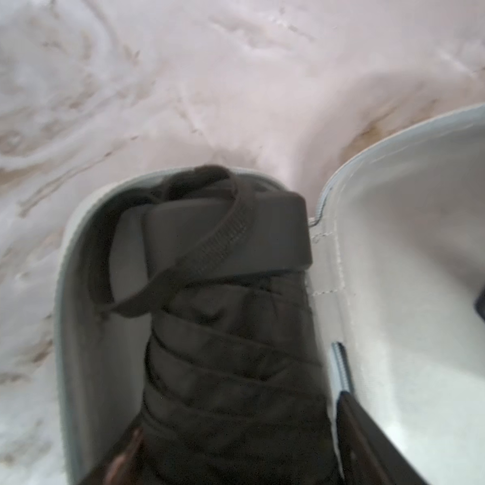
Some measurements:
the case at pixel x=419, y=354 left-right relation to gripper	Right.
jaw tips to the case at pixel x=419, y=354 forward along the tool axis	27 mm.
